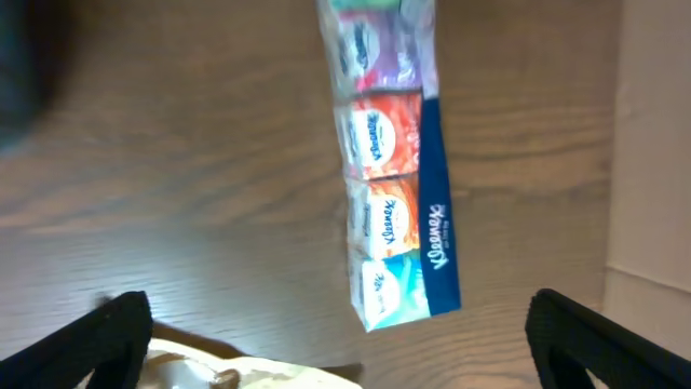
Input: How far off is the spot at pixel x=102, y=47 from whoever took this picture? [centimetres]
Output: around 24.2 centimetres
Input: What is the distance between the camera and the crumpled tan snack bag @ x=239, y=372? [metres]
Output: around 0.284 metres
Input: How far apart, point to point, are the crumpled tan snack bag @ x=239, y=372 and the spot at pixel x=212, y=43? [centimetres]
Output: around 25.7 centimetres
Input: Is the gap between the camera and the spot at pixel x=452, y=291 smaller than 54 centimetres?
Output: yes
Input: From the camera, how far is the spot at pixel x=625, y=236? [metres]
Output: around 0.332 metres
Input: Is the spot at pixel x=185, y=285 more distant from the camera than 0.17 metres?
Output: yes
